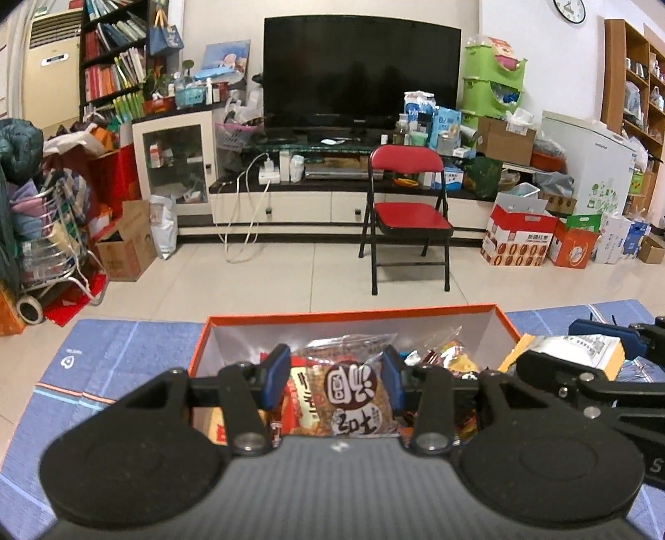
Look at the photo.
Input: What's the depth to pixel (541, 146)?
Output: 4.4 ft.
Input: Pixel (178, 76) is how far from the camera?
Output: 4.4 ft.
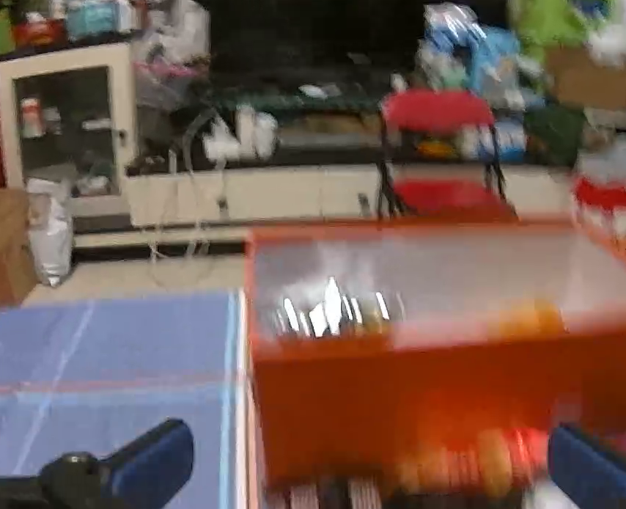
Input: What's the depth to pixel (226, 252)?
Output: 5.4 ft.
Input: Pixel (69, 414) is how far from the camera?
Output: 1.2 ft.
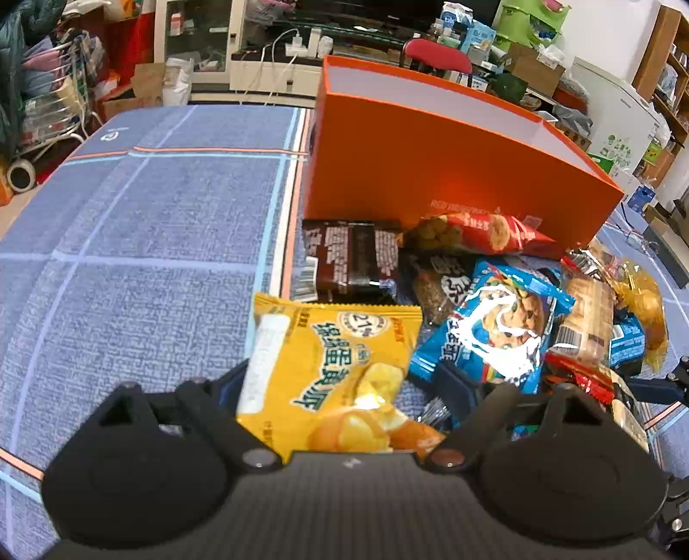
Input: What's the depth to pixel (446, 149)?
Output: 0.6 ft.
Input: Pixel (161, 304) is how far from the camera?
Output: 0.6 ft.
